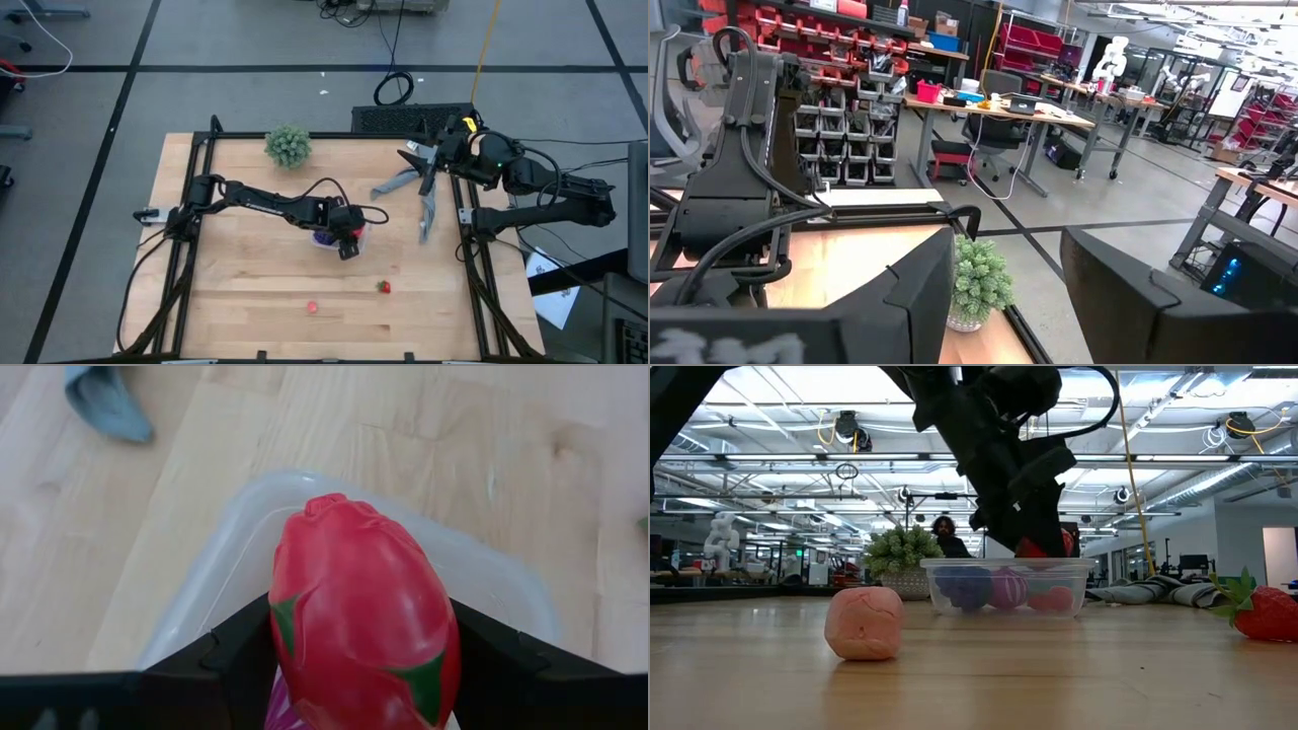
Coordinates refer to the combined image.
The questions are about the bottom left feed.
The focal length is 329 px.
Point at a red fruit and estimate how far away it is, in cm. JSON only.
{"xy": [361, 629], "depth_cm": 7.0}
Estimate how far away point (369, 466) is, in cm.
17.5
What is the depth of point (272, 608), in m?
0.08
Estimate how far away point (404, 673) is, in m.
0.07
